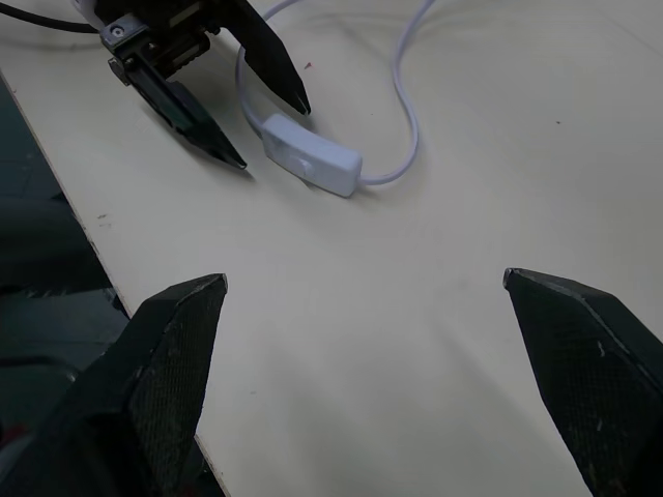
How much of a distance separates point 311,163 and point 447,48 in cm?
15.1

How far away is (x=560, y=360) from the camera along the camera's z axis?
0.257 feet

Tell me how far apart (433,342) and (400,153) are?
0.113 m

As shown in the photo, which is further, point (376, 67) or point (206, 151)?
point (376, 67)

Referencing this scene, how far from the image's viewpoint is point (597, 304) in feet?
0.237

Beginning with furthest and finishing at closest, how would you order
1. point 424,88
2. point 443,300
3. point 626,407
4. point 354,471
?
point 424,88
point 443,300
point 354,471
point 626,407

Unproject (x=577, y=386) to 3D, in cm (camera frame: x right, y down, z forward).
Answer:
(4.5, 2.5, 7.3)

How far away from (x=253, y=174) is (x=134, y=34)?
0.087 m

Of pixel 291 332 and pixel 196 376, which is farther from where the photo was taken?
pixel 291 332

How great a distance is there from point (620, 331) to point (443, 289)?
5.42 inches

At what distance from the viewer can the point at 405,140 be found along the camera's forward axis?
24.6 centimetres

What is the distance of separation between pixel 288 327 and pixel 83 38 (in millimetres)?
233

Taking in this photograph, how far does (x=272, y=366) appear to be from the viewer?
7.18 inches

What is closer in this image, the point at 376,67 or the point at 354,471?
the point at 354,471

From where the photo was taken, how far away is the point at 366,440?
16.8 cm

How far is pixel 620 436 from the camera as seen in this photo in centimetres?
6.3

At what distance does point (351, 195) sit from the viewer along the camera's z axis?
22.6 cm

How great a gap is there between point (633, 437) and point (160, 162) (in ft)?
0.758

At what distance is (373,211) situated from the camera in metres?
0.224

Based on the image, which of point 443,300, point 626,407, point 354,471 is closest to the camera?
point 626,407

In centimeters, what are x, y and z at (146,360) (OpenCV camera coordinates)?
(-2.7, 1.7, 6.1)

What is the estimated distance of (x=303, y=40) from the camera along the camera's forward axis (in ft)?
0.910

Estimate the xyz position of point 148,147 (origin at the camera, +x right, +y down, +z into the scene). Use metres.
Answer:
(-0.101, -0.057, 0.232)
